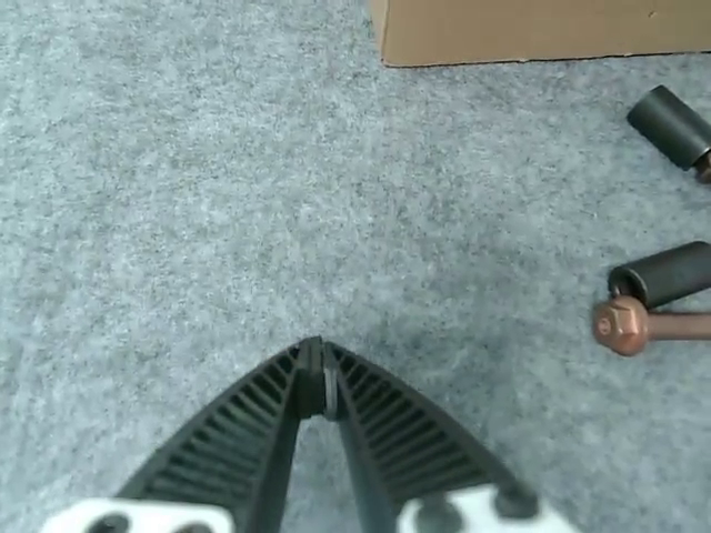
Question: Estimate, in the real 3D scene, the distance from the grey carpeted table near (167,167) to the black sleeve near (667,273). Use centimeters. A rough figure will do.
Answer: 19 cm.

Question: Estimate, in the real 3D scene, the distance from the copper bolt near (636,325) to the surface at (550,242). Use centimeters. A rough figure will do.
Answer: 4 cm.

Question: Estimate, in the real 3D scene, the distance from the surface at (91,121) to the surface at (424,273). Use centimeters. A rough figure will do.
Answer: 15 cm.

